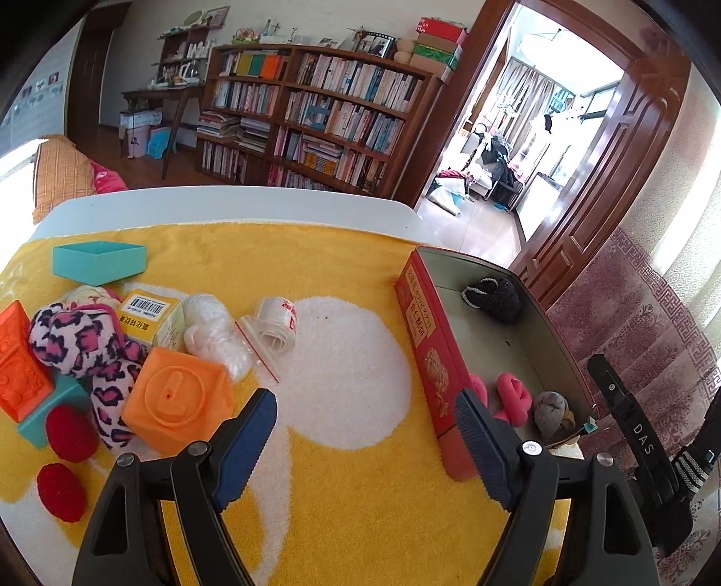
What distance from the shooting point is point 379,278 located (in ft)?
1.124

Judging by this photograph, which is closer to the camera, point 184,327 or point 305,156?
point 184,327

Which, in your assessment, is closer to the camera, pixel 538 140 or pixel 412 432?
pixel 412 432

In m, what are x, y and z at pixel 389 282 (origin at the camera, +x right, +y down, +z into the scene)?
(0.030, -0.043, 0.342)

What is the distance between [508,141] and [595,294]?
4.461m

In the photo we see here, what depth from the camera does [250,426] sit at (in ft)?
0.286

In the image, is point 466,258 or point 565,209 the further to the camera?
point 565,209

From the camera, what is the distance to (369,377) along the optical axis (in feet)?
0.787

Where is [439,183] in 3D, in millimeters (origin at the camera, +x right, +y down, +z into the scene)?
(846, -1525, 2816)

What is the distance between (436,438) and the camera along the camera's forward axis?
8.41 inches

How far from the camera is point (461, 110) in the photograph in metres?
1.113

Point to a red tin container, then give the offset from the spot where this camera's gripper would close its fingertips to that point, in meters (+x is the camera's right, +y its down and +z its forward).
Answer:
[433,355], offset (0.061, -0.001, 0.109)

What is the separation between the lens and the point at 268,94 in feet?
4.138

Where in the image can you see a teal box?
(99, 262)

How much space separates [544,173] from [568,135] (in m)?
1.602

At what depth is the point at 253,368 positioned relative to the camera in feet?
0.691

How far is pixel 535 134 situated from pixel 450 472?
4.612m

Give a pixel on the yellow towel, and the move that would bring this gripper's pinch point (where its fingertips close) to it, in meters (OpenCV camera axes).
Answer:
(342, 486), offset (-0.015, 0.083, 0.036)

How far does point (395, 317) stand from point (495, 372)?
0.132m

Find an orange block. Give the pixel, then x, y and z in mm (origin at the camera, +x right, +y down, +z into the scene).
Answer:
[178,401], at (-104, 47, 124)

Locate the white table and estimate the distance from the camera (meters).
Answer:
(225, 203), 0.381 meters

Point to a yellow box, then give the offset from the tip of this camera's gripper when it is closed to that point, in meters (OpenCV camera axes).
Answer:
(151, 318), offset (-0.143, -0.034, 0.016)

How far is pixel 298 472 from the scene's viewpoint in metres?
0.165
